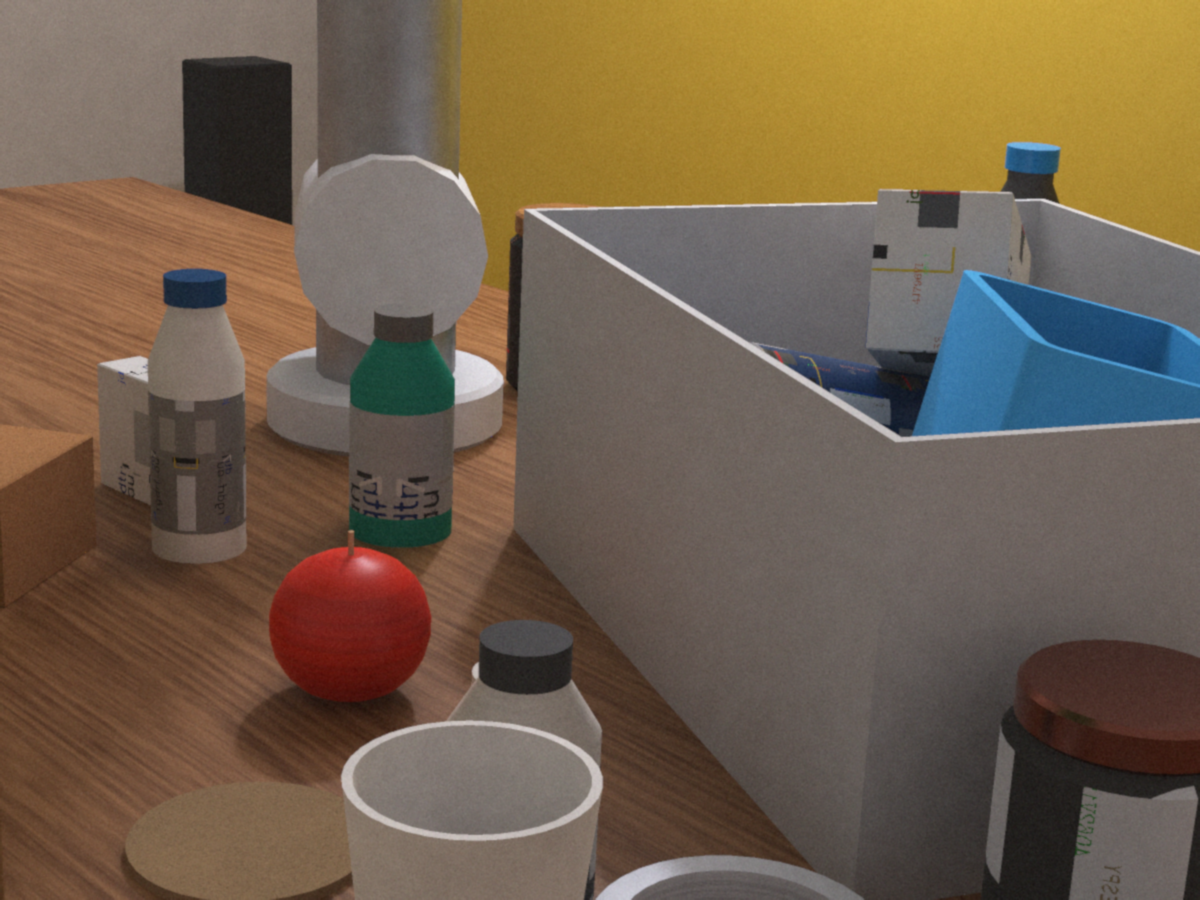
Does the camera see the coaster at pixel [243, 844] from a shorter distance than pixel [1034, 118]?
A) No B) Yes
B
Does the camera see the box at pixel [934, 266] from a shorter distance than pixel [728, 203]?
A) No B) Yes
B
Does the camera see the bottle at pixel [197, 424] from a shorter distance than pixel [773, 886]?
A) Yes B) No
B
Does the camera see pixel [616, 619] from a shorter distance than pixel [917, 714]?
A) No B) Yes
A
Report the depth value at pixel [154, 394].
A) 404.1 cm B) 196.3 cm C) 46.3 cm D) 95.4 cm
D
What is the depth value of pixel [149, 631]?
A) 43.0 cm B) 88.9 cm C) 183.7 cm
B
